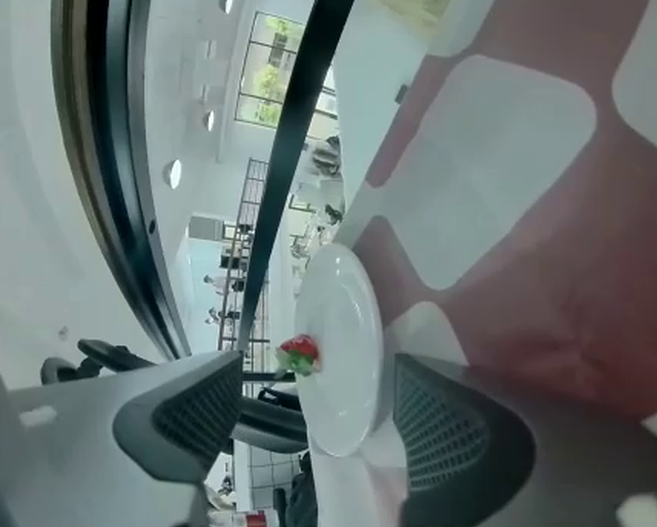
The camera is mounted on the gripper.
depth to the plate at 338,337 (centimetres):
16
measured depth of the surface at 128,175 (centimetres):
20
measured depth of the surface at 456,383 (centimetres):
7
the surface at 501,140 depth (centimetres):
7
farther object (the surface at 424,231 | the surface at 495,225):
surface at 424,231
depth at the surface at 353,344 (centimetres):
15
range to the surface at 163,283 (centimetres):
38
the plate at 338,337 → the surface at 163,283 length (centimetres):
38
